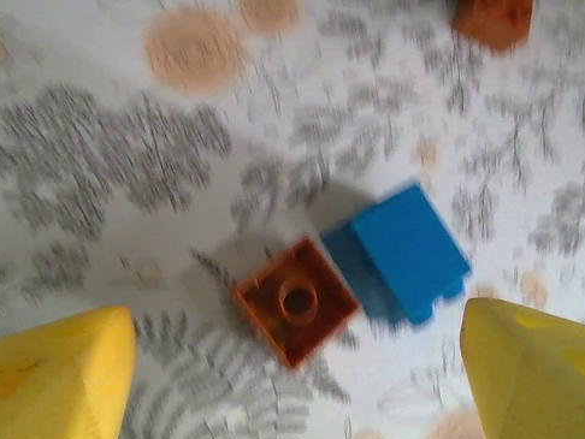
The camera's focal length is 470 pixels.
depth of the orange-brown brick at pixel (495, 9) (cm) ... 22.3
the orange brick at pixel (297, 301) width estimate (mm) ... 31
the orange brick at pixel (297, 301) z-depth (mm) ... 157
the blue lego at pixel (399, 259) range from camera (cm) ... 15.7
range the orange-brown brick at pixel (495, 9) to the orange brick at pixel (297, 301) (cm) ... 16.6
